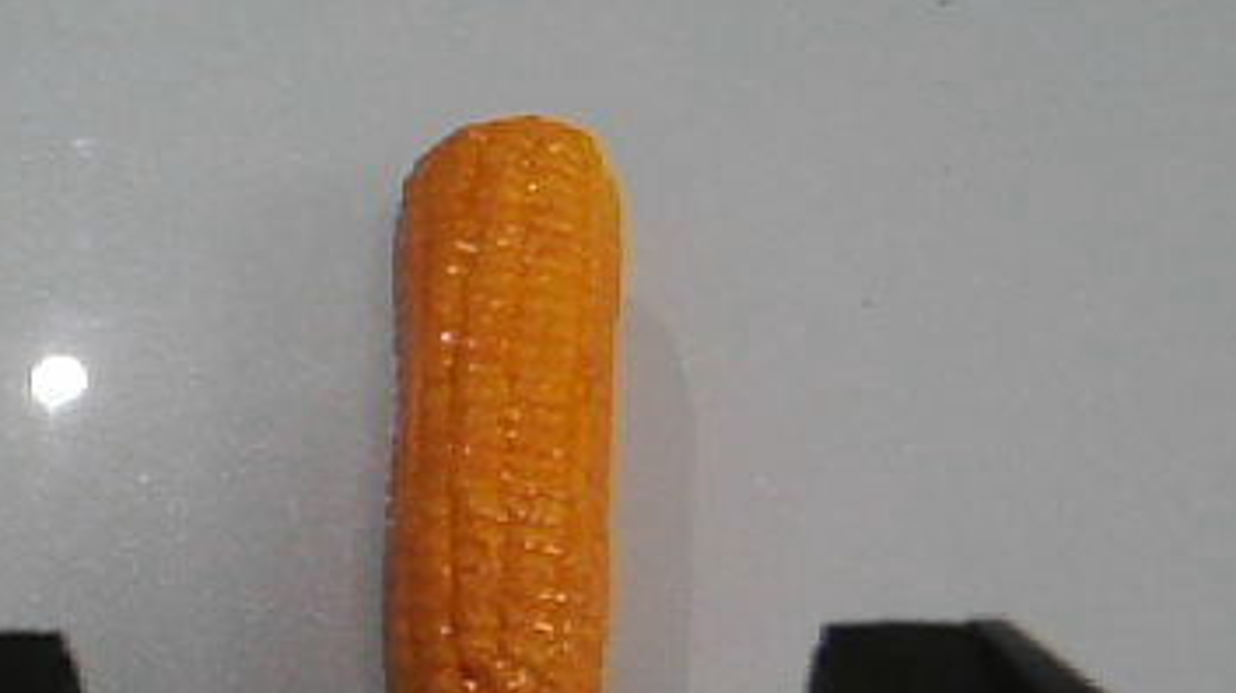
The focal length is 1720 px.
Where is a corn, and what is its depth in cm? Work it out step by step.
Position in the image: (509, 470)
Opposite edges: (392, 477), (609, 484)
Span in the image = √((609 − 392)² + (484 − 477)²) = 217 px
True span ≈ 3.8 cm
Depth = focal length × true span / span in the image = 1720 × 3.8 / 217 = 30.1 cm
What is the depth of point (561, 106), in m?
0.39
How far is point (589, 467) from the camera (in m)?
0.30
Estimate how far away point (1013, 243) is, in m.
0.36
